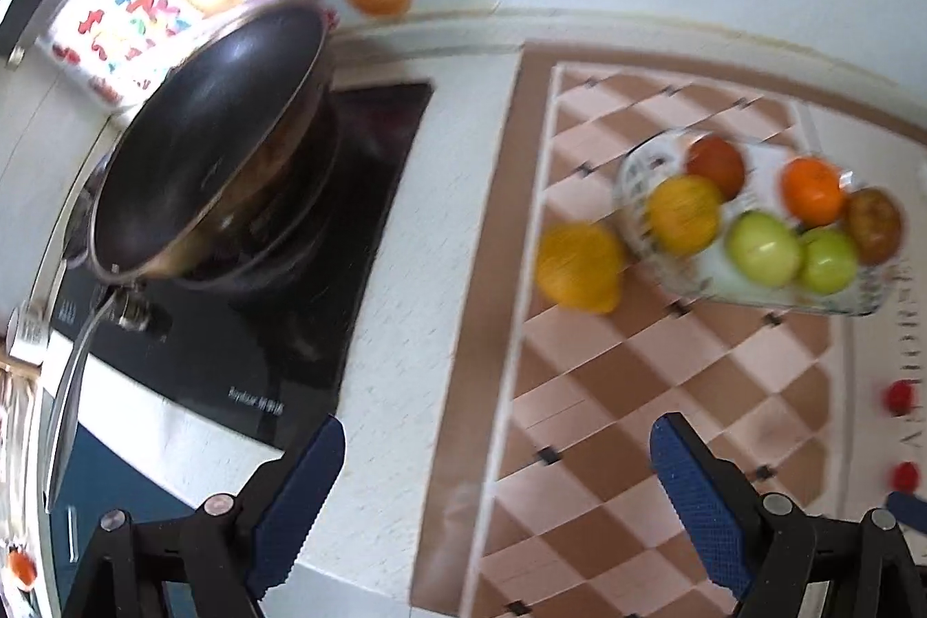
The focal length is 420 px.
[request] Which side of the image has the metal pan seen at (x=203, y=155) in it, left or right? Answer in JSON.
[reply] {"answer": "left"}
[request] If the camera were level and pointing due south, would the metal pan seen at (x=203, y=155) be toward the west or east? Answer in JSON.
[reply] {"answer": "east"}
